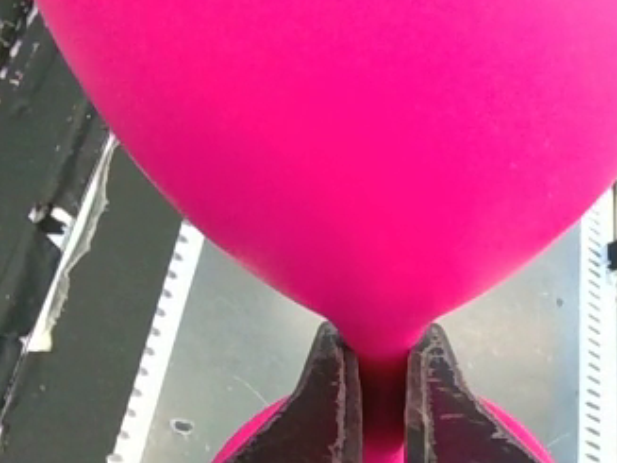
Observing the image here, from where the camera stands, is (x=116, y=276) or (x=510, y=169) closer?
(x=510, y=169)

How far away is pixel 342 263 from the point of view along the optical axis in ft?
0.302

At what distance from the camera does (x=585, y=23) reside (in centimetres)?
7.3

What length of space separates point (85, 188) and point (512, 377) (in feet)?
1.069

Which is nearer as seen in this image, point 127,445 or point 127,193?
point 127,445

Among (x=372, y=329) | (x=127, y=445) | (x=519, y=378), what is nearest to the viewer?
(x=372, y=329)

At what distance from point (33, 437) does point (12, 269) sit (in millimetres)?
78

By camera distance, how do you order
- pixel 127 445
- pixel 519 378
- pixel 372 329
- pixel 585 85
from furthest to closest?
pixel 519 378 > pixel 127 445 > pixel 372 329 > pixel 585 85

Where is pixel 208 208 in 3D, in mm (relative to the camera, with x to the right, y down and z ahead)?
(-11, -3, 94)

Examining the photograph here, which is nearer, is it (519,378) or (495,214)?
(495,214)

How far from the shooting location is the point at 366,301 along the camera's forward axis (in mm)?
98

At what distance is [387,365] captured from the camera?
4.53 inches

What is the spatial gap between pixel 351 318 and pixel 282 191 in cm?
2.4

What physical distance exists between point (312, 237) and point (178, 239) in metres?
0.368

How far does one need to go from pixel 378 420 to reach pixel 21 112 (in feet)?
1.211

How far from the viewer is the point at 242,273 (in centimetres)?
47.0

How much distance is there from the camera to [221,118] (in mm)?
81

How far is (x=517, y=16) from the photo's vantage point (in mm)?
71

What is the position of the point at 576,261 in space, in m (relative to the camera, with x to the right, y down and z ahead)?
(0.230, 0.026, 0.679)

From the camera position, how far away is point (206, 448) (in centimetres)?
42.1

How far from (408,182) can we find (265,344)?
38.8 cm

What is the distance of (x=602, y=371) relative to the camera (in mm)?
651

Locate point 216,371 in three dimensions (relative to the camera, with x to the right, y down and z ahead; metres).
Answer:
(-0.047, 0.074, 0.438)
